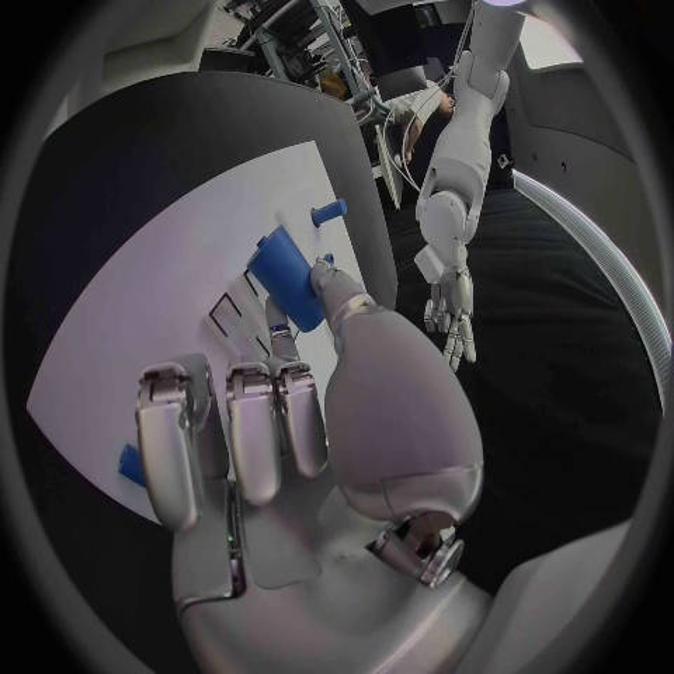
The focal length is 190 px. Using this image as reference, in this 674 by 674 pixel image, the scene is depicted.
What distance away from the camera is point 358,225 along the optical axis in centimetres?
39.3

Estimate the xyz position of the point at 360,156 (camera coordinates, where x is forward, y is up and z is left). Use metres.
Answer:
(0.461, 0.427, -0.082)

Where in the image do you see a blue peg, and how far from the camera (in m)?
[326,211], 0.211 m

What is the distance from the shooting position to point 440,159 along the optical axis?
0.750 ft

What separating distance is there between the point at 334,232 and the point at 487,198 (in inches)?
110.25

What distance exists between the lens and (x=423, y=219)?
0.266 metres

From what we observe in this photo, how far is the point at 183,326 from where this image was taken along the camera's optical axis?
10.1cm

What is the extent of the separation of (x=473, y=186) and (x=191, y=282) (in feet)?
1.246

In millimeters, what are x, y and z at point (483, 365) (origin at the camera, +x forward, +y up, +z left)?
(705, -110, -702)

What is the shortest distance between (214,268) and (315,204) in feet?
0.551

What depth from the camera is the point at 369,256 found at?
17.54 inches

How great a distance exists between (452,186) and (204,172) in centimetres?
35.0

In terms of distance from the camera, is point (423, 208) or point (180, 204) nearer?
point (180, 204)

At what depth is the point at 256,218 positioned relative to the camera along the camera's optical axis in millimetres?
154

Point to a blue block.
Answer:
[287, 271]

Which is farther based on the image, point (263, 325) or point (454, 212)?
point (454, 212)

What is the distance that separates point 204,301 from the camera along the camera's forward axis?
11.5 cm

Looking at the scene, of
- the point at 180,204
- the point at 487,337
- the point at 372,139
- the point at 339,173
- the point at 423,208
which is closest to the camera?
the point at 180,204

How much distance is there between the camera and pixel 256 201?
0.506ft
